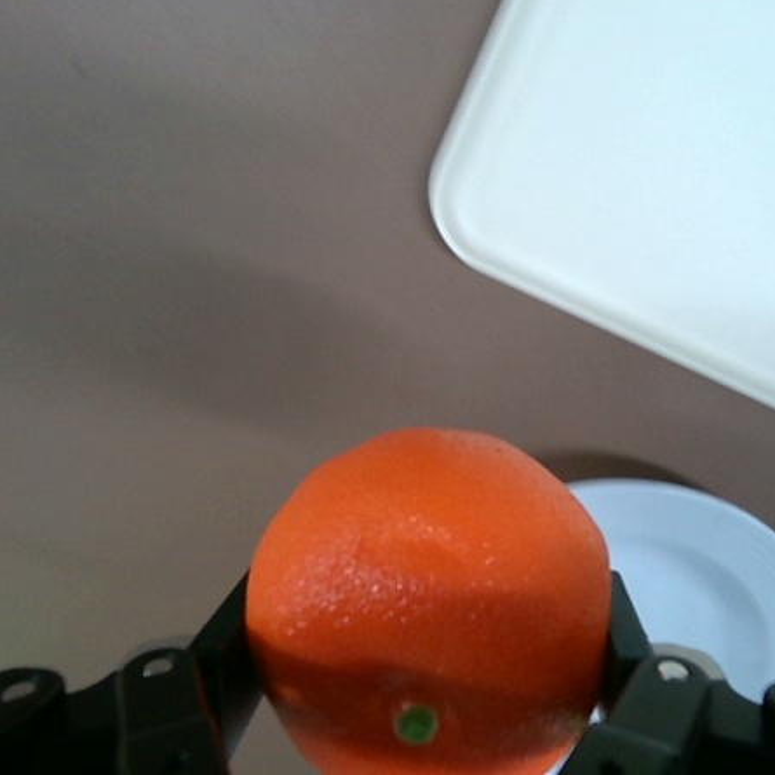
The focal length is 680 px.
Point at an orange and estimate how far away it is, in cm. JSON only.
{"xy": [431, 575], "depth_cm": 11.6}
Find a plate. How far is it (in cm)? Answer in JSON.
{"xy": [718, 584], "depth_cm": 33.6}
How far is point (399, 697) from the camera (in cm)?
11.5
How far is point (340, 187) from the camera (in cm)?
30.5
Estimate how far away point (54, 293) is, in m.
0.328
